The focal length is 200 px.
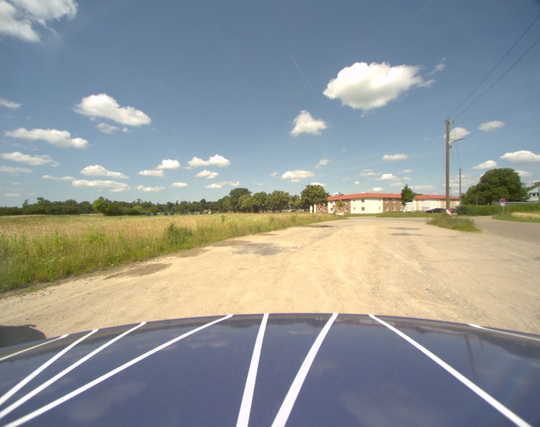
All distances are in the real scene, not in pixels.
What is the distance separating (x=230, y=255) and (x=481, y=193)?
103515 millimetres

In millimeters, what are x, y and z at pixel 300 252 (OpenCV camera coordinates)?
(1276, 1590, 8414)

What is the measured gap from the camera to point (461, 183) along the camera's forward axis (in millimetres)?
40350

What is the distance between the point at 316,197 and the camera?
6035 centimetres

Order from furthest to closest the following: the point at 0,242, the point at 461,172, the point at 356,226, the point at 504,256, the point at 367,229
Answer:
the point at 461,172, the point at 356,226, the point at 367,229, the point at 504,256, the point at 0,242

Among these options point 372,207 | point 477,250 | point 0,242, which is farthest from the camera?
point 372,207

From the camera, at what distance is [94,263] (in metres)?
6.02

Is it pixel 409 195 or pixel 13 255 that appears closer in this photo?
pixel 13 255

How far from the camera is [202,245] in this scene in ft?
32.6

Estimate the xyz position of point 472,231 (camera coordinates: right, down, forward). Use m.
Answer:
(12.05, 1.09, 12.38)

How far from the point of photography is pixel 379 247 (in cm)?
896

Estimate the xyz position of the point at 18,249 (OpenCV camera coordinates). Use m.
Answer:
(-7.40, 1.06, 5.91)

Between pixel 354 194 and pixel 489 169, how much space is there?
50.8m

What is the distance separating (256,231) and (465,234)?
497 inches

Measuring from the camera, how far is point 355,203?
73460 mm

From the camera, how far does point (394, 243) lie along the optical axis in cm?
979

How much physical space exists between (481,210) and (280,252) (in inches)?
2094

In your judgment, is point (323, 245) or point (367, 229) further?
point (367, 229)

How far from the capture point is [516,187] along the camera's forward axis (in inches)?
2766

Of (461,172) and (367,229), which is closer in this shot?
(367,229)

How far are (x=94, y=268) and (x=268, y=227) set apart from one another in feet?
38.7

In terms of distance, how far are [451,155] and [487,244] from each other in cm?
1074

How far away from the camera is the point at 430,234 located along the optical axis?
40.9 ft
